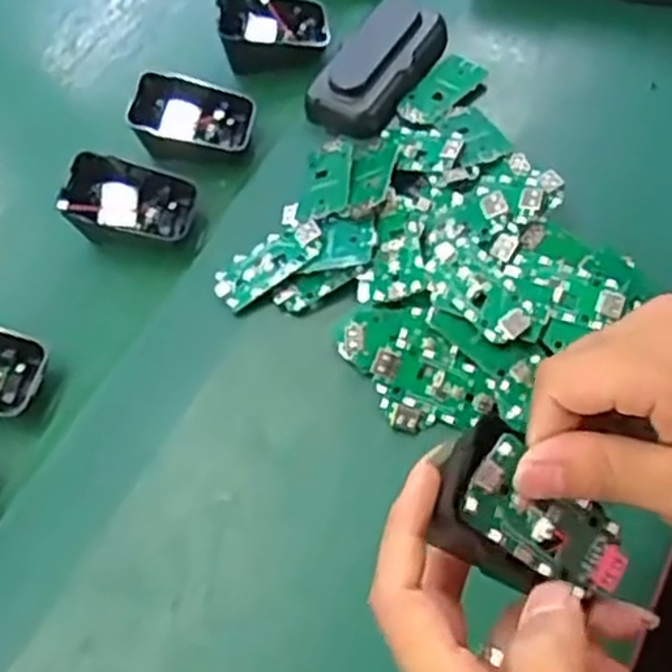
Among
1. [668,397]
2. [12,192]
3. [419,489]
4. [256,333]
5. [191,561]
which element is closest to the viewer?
[668,397]

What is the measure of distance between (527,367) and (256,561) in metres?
0.16

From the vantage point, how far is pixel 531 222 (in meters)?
0.45

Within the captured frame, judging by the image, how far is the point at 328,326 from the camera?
1.521ft

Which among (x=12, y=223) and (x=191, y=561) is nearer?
(x=191, y=561)

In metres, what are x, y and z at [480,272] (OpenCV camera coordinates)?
(0.077, -0.034, 0.443)

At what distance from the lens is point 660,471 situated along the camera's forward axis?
0.857 ft

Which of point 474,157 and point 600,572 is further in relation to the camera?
point 474,157

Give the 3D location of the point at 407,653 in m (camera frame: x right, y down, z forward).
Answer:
(0.022, 0.093, 0.256)

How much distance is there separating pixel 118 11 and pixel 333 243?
0.896 ft

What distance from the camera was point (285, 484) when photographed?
434mm

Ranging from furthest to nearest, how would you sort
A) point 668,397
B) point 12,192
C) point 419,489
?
1. point 12,192
2. point 419,489
3. point 668,397

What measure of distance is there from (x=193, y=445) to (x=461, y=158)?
8.38 inches

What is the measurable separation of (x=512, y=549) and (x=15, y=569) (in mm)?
258

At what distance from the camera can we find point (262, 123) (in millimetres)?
543

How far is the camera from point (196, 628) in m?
0.41

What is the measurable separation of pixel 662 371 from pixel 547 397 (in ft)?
0.13

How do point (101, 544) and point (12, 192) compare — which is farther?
point (12, 192)

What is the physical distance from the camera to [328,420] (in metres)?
0.44

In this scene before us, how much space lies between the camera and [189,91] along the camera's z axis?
1.742 ft

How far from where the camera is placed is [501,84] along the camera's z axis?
0.53 metres

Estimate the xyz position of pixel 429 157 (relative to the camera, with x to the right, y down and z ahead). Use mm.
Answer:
(55, -105, 487)

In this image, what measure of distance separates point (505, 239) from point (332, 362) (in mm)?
114
